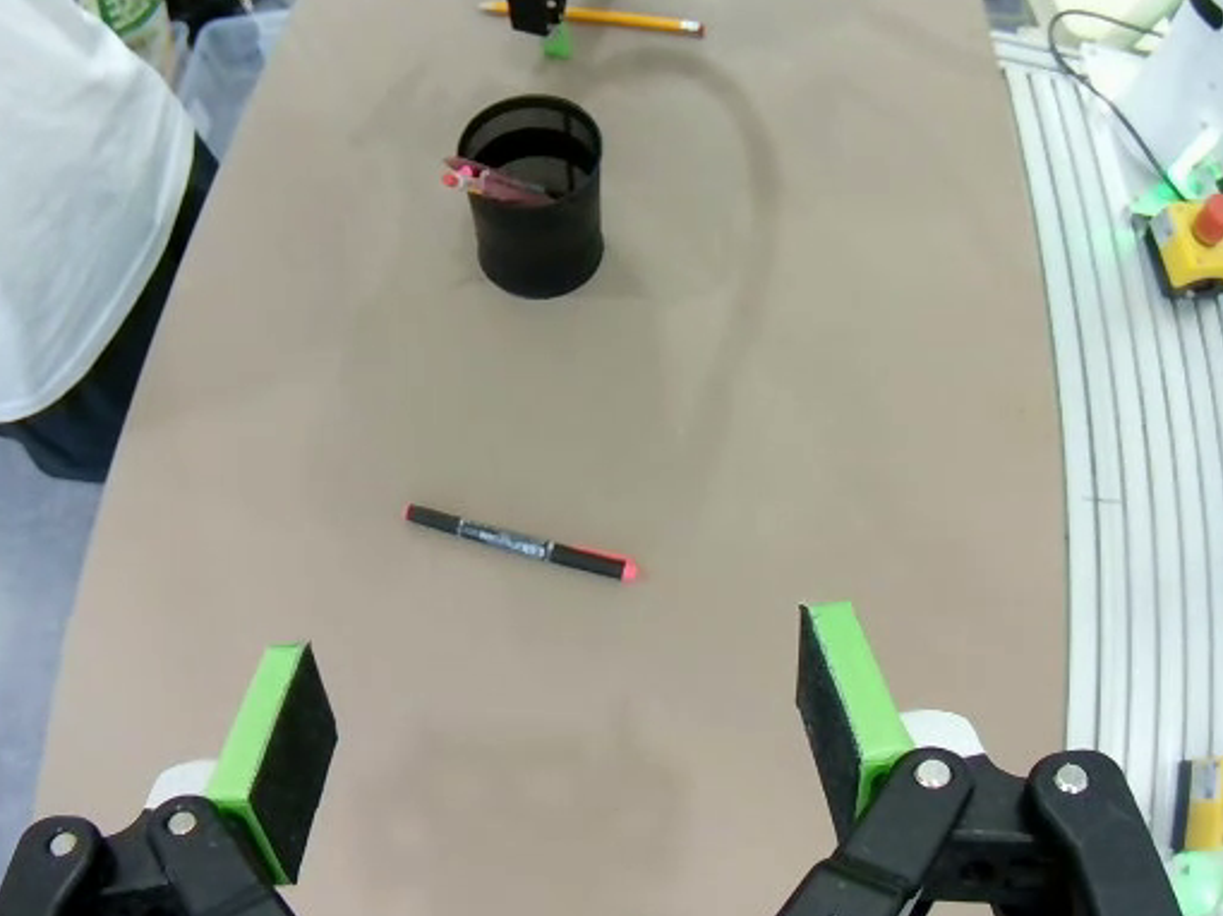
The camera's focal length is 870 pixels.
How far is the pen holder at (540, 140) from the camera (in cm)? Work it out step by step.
Actual size: about 12.3 cm
Opposite edges: (528, 96), (533, 295)
Apparent size = sqrt((533 - 528)^2 + (295 - 96)^2) = 199 px
Depth = focal length * actual size / apparent size = 870 * 12.3 / 199 = 53.8 cm
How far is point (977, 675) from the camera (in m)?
0.44
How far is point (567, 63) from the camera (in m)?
0.63
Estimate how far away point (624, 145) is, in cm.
59.7
